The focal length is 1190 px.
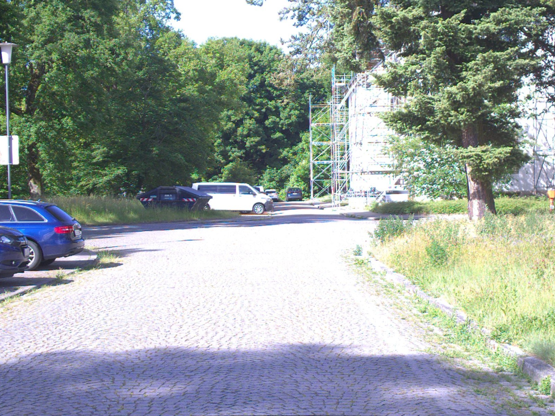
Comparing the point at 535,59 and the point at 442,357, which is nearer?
the point at 442,357

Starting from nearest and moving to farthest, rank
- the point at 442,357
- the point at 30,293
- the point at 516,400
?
1. the point at 516,400
2. the point at 442,357
3. the point at 30,293

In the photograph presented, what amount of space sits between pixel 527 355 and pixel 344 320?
3771 mm

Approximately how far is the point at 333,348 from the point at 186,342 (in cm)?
147

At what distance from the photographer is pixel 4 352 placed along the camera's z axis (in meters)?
11.5

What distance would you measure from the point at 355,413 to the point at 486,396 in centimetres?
126

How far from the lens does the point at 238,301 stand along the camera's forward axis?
51.8ft

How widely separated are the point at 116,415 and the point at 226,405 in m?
0.81

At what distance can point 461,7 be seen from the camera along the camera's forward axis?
31556mm

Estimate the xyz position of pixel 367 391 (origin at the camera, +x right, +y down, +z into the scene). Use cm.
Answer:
(67, 136, 886)

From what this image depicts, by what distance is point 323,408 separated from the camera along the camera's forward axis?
836 centimetres

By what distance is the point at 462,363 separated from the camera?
1071cm

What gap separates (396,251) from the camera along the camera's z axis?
25.2 metres

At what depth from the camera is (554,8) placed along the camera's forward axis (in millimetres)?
31283

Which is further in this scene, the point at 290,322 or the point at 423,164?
the point at 423,164

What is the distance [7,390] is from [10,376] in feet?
2.78

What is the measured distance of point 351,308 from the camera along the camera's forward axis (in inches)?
605

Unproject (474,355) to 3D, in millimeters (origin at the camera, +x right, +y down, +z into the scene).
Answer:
(1896, 1415, 11438)

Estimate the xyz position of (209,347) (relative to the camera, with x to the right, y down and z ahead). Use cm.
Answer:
(-64, 132, 1131)

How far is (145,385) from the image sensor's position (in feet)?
29.8

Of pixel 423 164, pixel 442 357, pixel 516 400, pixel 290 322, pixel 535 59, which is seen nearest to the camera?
pixel 516 400

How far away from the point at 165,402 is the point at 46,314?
6.62 m

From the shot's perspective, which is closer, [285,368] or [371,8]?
[285,368]
